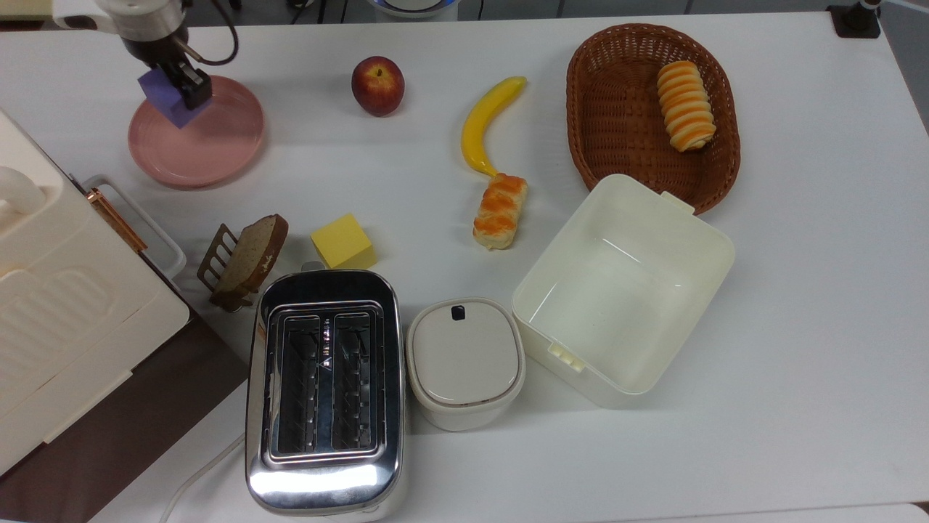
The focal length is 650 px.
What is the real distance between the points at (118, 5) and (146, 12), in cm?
2.6
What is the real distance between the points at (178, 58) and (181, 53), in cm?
0.7
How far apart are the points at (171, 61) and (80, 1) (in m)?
0.112
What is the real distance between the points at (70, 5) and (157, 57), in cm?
9.9
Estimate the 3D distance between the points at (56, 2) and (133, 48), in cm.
8.3
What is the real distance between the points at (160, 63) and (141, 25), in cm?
8.1
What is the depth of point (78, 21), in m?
0.689
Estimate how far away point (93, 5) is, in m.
0.675
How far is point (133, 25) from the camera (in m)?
0.687
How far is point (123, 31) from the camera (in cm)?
70.0
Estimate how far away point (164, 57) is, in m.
0.757
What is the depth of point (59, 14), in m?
0.680
